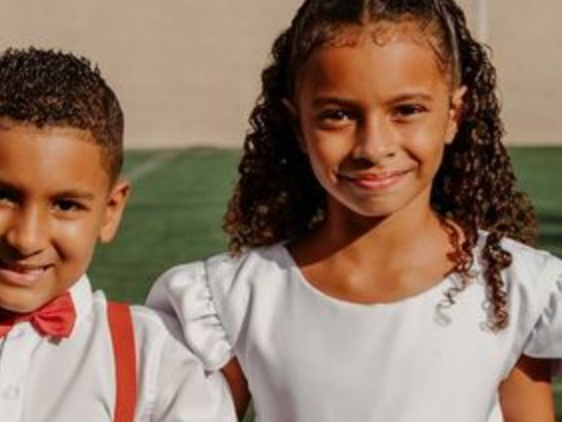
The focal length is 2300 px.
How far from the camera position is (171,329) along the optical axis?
8.42ft

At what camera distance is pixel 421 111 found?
2556 millimetres

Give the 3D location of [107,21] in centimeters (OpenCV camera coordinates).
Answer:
(-124, -136, 1634)

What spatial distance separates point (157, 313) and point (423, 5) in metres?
0.46

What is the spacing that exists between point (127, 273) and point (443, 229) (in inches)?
284

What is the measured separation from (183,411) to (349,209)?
1.05ft

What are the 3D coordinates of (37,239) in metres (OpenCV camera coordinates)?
(-0.25, 0.03, 2.38)

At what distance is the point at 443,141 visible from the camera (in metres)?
2.59

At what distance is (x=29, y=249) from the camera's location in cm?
238

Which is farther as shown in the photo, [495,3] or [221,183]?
[495,3]

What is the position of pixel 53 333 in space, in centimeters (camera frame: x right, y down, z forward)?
(-24, 13, 244)

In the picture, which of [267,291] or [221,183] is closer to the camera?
[267,291]

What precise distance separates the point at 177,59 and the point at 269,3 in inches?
30.1

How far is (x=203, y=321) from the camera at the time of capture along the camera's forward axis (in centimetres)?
257

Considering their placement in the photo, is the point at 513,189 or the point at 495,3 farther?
the point at 495,3

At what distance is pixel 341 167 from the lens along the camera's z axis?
2526 millimetres

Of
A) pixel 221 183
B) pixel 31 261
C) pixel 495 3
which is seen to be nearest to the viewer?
pixel 31 261

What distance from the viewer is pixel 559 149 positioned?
1581cm

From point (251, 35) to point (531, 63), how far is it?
1.98 meters

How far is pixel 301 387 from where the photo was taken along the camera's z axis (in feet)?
8.38

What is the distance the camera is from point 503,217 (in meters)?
2.71

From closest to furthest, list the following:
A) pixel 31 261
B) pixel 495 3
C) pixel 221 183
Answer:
1. pixel 31 261
2. pixel 221 183
3. pixel 495 3

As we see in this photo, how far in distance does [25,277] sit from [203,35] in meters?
13.9
